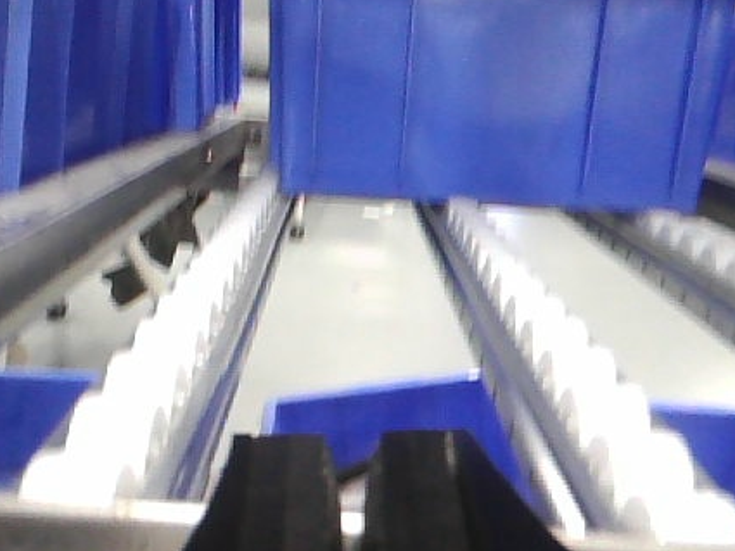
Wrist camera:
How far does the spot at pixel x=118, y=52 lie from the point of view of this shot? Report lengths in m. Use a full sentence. Along the camera's viewing axis, the spot at pixel x=118, y=52 is 0.670 meters out.
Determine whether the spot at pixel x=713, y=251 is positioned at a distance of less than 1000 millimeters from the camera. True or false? True.
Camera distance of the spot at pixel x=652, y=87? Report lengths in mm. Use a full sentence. From the lens, the spot at pixel x=652, y=87 is about 621 millimeters away.
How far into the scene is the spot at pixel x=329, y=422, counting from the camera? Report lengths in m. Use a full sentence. The estimated depth of the spot at pixel x=329, y=422 from the camera is 1.144 meters.
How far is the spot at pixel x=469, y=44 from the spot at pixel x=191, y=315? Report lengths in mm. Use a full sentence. Taking depth into account, the spot at pixel x=469, y=44 and the spot at pixel x=191, y=315 are 342 millimeters apart.
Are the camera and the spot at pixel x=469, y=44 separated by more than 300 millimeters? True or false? True.
